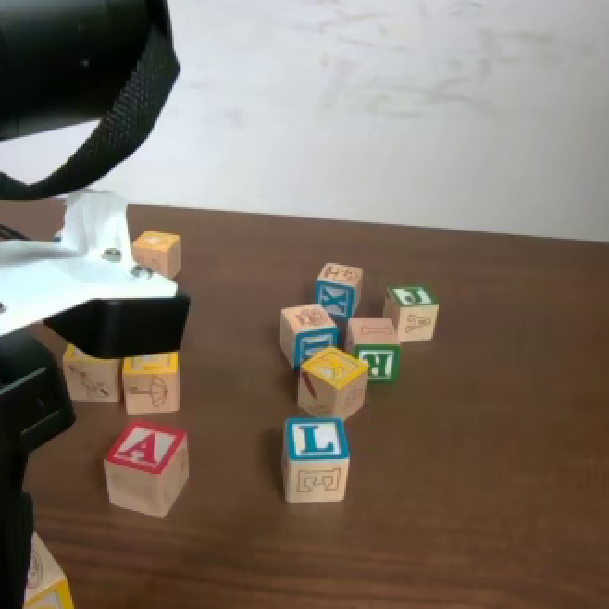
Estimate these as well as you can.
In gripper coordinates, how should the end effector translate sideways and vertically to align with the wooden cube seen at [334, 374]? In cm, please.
Right by 1.3 centimetres and down by 12.1 centimetres
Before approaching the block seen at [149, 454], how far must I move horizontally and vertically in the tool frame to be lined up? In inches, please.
Left by 3.0 inches and down by 4.7 inches
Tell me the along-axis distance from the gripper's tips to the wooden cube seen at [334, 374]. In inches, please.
8.9 inches
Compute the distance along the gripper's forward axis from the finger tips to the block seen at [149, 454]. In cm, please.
15.4 centimetres
